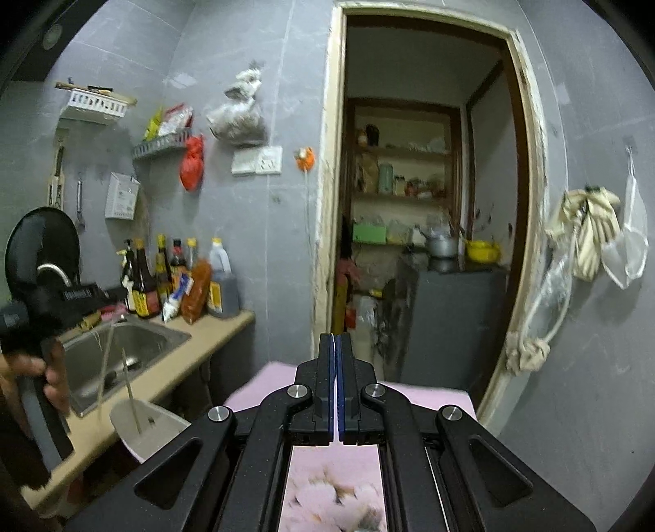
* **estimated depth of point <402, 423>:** 6 cm.
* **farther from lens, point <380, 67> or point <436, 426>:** Point <380, 67>.
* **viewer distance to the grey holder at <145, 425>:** 21 cm.
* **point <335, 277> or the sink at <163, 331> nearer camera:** The sink at <163, 331>.
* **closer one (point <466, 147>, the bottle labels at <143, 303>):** The bottle labels at <143, 303>.
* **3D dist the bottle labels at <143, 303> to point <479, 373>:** 157 cm.
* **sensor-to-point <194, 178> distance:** 70 cm.
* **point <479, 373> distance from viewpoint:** 113 cm.
